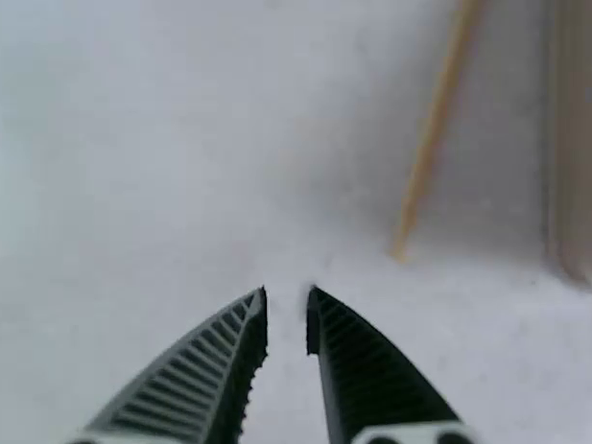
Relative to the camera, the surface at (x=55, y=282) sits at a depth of 18.5cm.
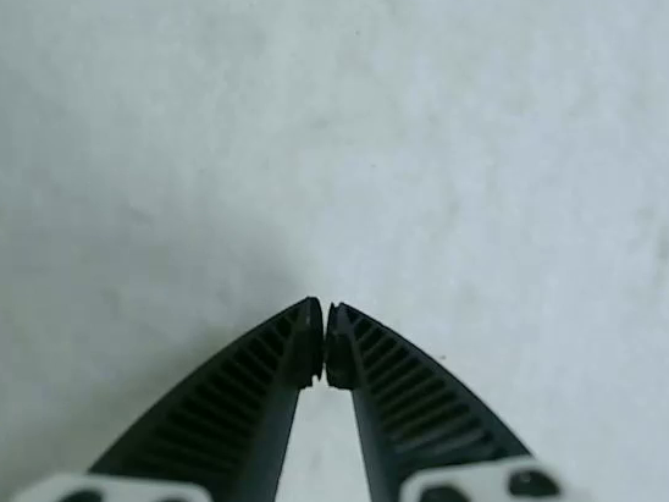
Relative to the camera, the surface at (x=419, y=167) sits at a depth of 15.8cm.
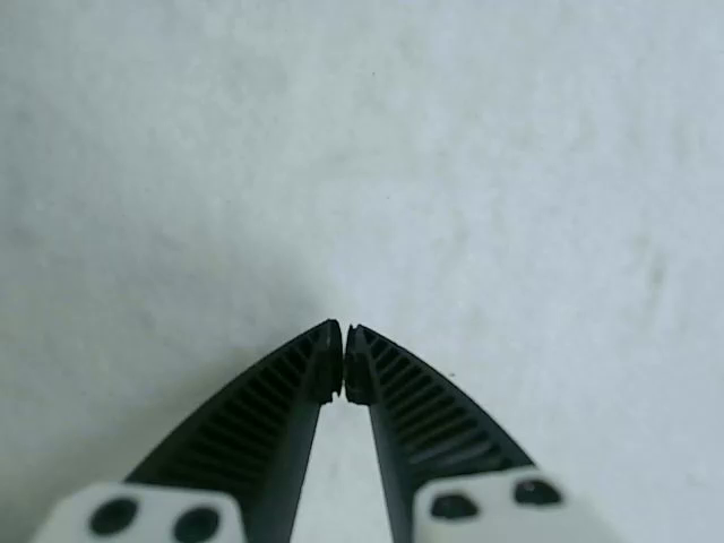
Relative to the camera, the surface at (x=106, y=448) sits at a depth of 14.1cm.
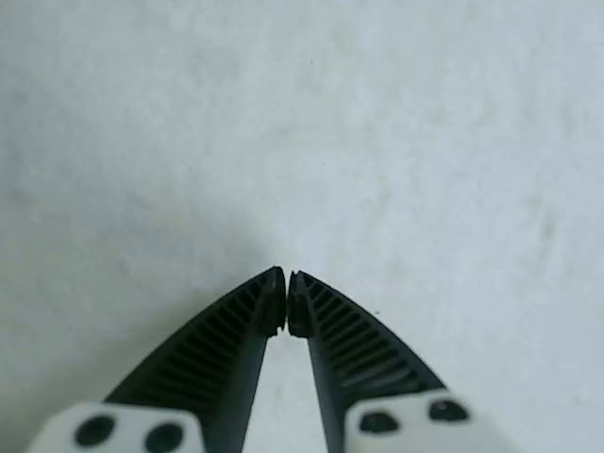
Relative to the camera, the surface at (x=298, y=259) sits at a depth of 15.5cm.
